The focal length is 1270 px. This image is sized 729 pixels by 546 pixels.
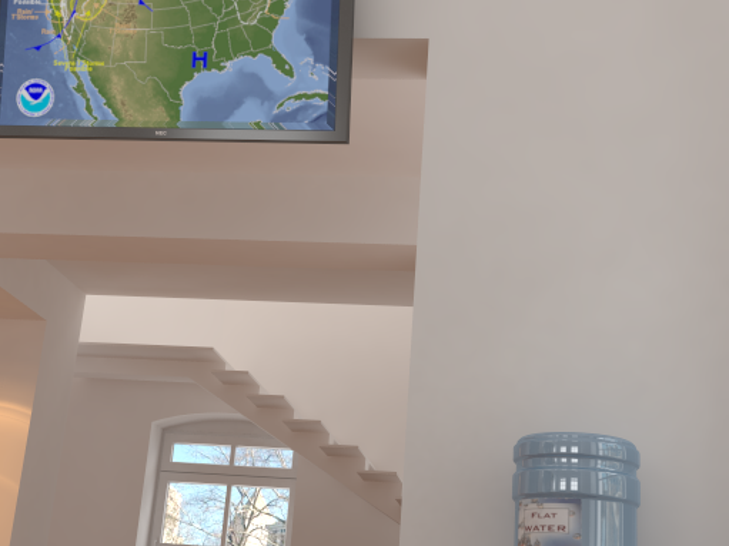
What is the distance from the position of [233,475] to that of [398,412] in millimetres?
1581

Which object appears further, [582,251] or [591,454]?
[582,251]

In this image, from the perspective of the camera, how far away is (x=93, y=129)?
4.60 metres

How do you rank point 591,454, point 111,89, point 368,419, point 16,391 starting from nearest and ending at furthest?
1. point 591,454
2. point 111,89
3. point 16,391
4. point 368,419

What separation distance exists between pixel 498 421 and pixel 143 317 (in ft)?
24.6

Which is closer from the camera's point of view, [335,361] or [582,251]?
[582,251]

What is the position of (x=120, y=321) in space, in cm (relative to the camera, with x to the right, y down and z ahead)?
(-217, 43, 1129)

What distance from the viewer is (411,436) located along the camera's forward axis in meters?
4.21

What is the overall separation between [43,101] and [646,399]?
2.40 m

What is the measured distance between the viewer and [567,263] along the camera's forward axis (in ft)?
14.1

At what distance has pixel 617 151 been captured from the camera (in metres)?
4.41

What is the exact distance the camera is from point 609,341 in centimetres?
422

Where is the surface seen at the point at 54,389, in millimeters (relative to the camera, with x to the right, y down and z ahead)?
(-2314, 869, 9537)

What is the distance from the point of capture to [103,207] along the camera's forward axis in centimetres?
729

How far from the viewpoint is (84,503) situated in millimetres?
10844

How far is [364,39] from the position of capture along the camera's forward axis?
15.3 ft

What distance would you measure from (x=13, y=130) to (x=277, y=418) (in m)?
5.81

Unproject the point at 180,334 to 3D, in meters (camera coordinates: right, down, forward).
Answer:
(-1.62, 0.53, 11.18)

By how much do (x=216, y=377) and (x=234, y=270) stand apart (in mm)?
1262

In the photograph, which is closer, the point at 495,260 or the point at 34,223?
the point at 495,260

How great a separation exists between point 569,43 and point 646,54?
0.91 ft

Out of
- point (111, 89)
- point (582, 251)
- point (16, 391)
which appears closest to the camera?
point (582, 251)

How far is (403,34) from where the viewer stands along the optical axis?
4.64m
